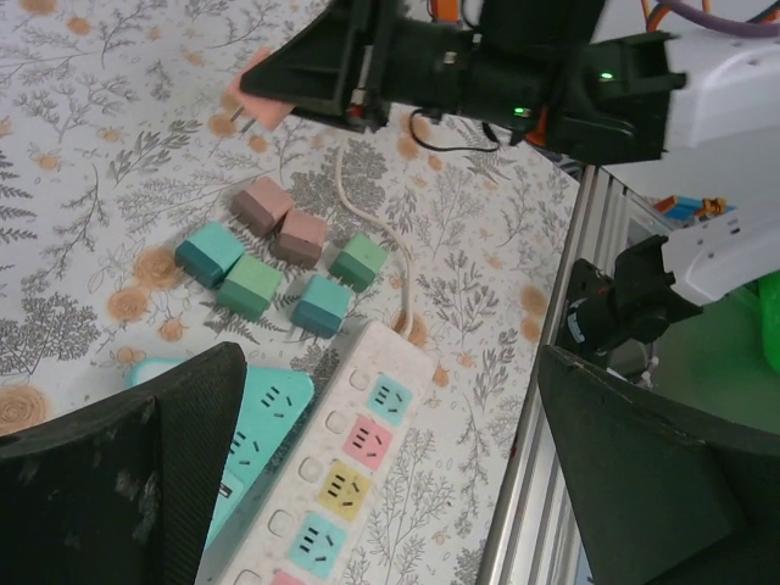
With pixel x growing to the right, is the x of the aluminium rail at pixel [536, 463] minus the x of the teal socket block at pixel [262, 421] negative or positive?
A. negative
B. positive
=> B
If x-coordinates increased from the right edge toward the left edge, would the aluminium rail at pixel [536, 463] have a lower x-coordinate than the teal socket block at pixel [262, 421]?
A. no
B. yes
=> B
